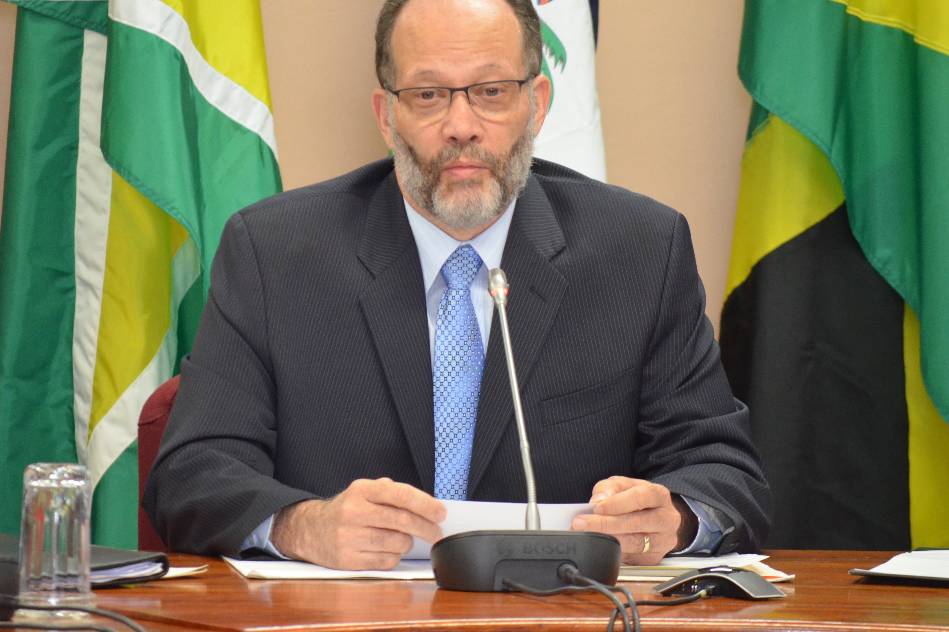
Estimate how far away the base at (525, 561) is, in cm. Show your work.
Opposite edges: (430, 560), (621, 560)
Actual size: about 19.2 cm
Apparent size = 621 - 430 = 191 px
Focal length: about 8810 px
Depth = focal length * actual size / apparent size = 8810 * 19.2 / 191 = 885.6 cm
